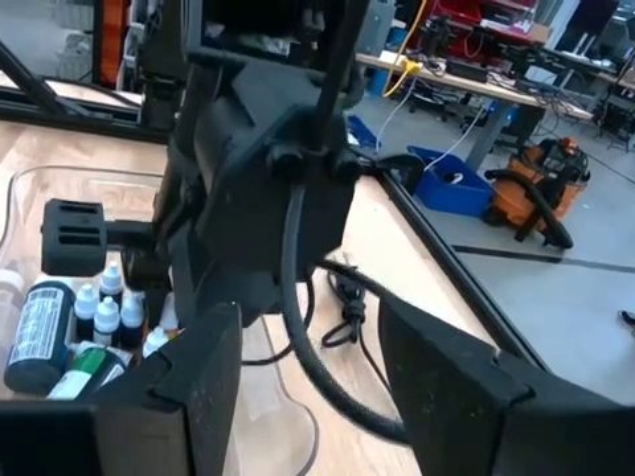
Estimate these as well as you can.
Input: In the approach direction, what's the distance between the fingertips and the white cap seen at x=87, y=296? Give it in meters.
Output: 0.183 m.
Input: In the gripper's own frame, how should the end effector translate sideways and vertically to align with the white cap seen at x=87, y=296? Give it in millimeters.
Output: 144 mm to the left and 92 mm down.
